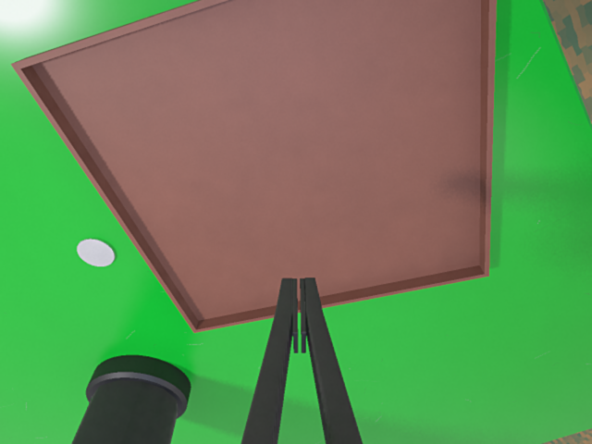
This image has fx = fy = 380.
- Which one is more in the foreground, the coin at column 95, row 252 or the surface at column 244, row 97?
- the surface at column 244, row 97
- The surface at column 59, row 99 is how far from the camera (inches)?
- 8.0 in
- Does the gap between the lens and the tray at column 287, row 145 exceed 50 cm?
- no
